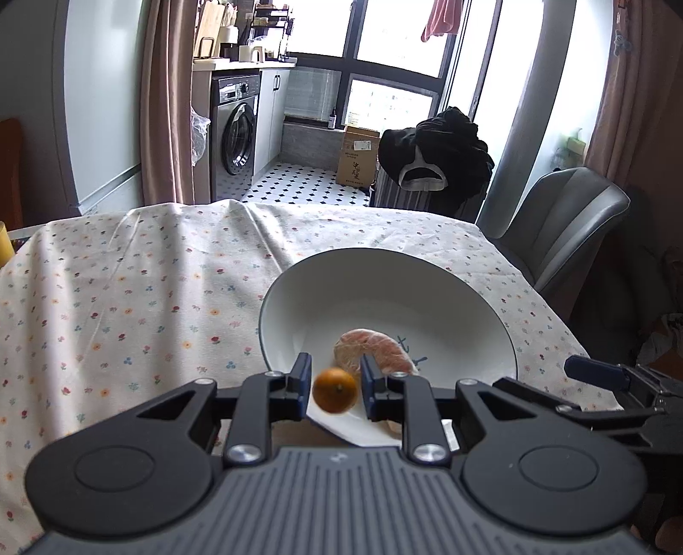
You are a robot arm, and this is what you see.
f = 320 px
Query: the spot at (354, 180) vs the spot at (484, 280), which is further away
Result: the spot at (354, 180)
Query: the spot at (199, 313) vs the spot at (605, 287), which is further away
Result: the spot at (605, 287)
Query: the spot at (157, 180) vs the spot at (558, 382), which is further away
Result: the spot at (157, 180)
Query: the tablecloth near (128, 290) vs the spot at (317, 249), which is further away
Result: the spot at (317, 249)
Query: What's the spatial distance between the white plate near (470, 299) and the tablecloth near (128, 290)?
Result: 31.3 centimeters
